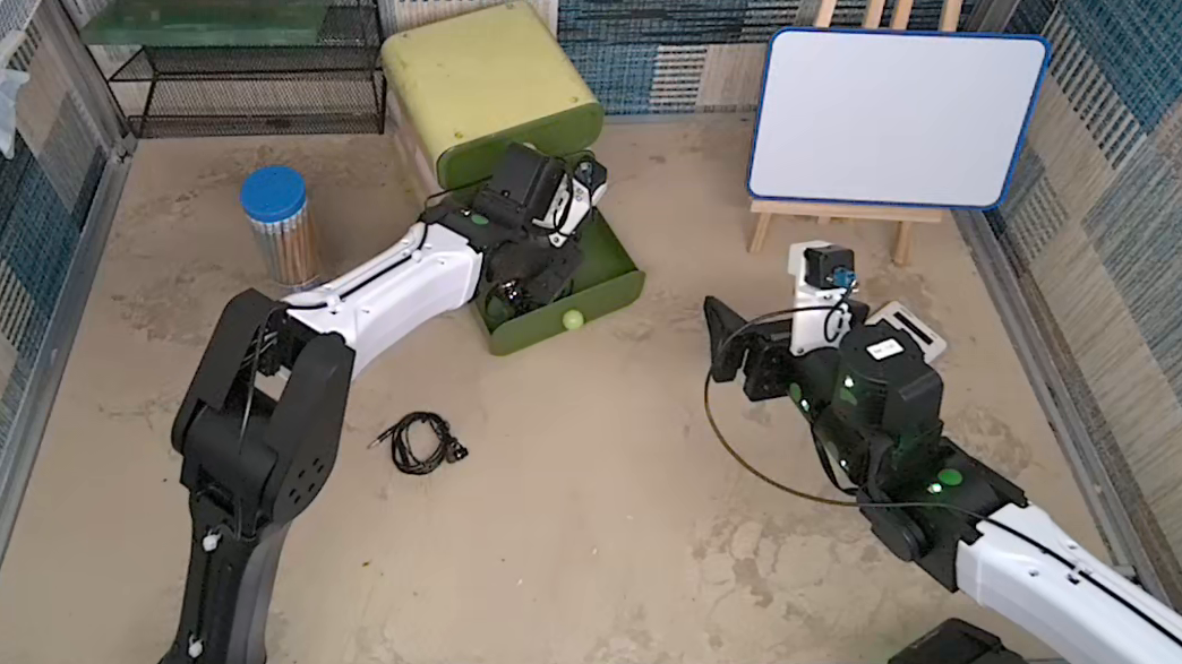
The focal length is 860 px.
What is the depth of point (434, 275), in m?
0.650
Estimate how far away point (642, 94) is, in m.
1.248
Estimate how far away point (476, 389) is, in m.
0.976
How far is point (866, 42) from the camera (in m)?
0.939
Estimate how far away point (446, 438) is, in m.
0.917
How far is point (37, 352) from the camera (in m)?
1.061
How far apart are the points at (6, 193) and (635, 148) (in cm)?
79.7
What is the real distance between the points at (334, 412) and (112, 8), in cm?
70.8
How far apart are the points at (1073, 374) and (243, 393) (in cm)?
94.7
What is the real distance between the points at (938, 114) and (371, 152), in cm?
70.3
